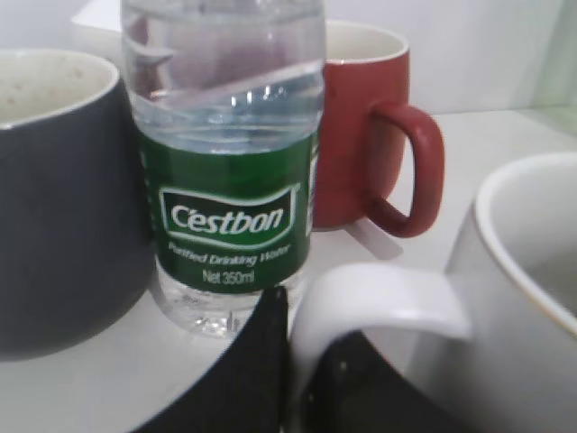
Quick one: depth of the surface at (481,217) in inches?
~3.2 in
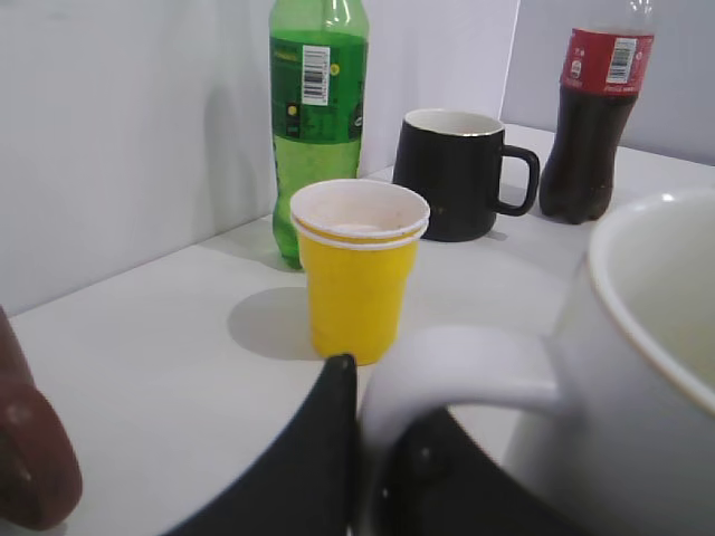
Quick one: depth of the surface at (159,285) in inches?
~14.0 in
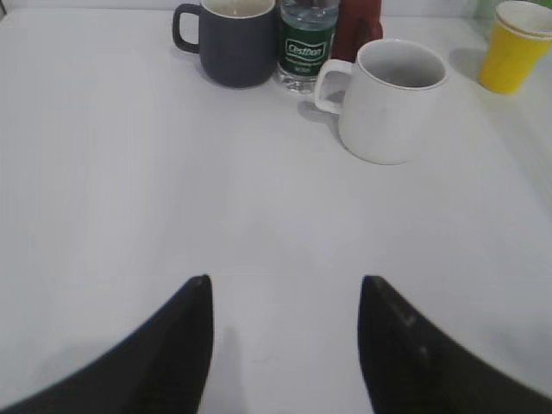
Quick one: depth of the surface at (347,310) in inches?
~12.3 in
